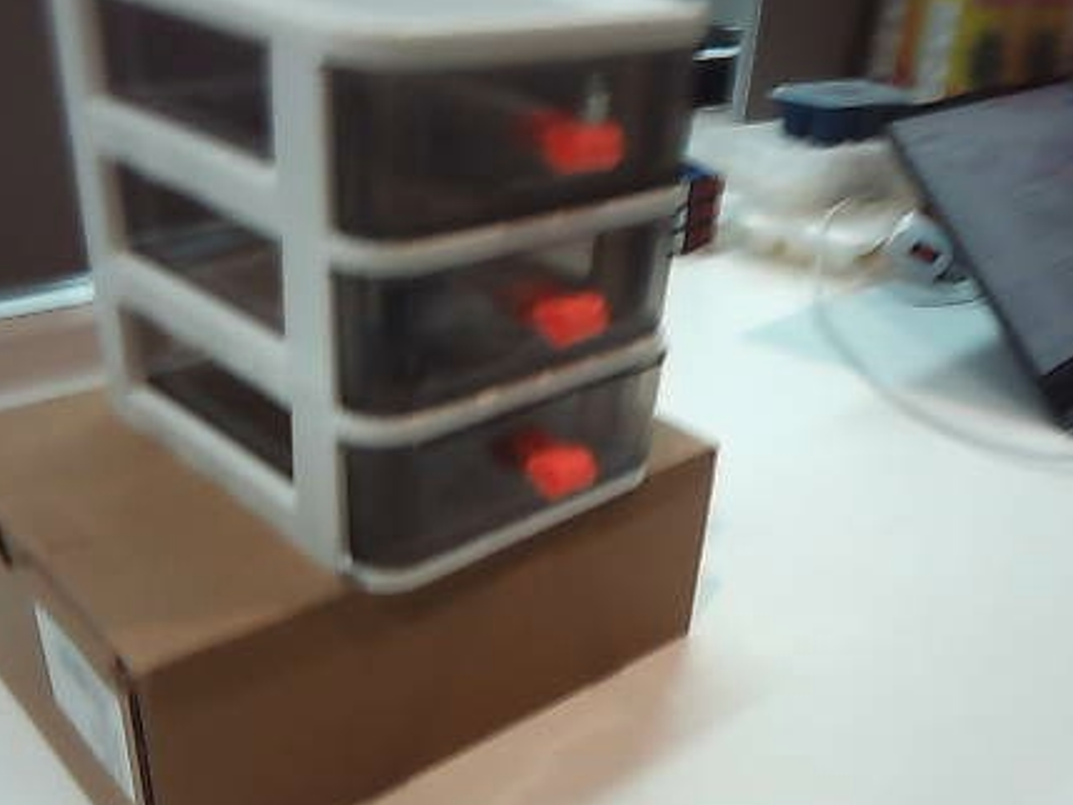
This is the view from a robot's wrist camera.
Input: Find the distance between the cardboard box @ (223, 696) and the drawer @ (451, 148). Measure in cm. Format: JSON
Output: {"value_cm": 16.3}
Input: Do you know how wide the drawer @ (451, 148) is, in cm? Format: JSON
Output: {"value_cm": 3.9}
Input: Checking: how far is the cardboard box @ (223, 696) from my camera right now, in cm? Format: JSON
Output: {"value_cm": 32.4}
